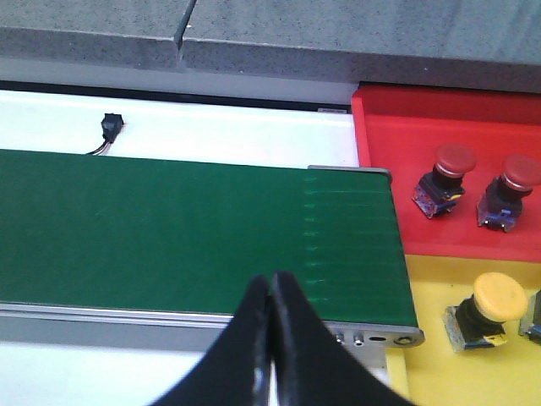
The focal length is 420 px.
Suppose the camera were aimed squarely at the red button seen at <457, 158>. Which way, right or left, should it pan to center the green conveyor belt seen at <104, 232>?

Left.

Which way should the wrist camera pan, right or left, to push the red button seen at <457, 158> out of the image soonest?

Left.

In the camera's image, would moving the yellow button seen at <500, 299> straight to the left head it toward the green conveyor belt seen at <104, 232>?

Yes.

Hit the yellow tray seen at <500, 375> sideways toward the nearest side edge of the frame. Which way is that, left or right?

Right.

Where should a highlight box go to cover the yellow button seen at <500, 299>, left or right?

Right.

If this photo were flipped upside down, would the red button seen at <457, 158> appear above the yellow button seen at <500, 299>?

No.

